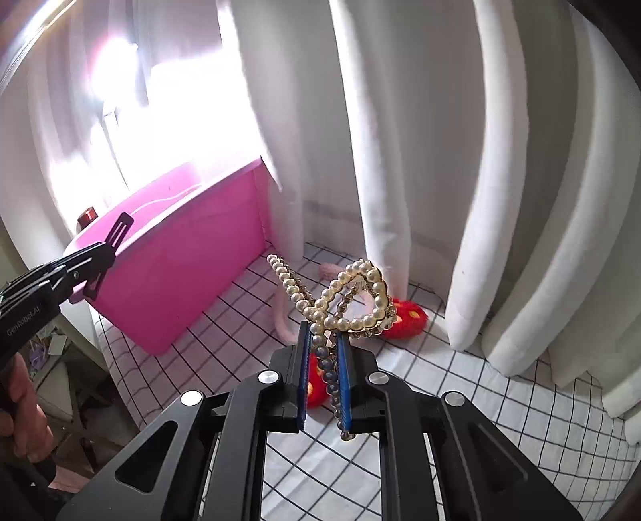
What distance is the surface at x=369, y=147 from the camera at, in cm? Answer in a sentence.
The distance between the lens and the surface at x=369, y=147 is 21.8 centimeters.
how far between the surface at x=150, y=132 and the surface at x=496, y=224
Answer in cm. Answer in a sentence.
The actual distance between the surface at x=150, y=132 and the surface at x=496, y=224 is close to 80.9 centimeters.
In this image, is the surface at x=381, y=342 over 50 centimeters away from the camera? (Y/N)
N
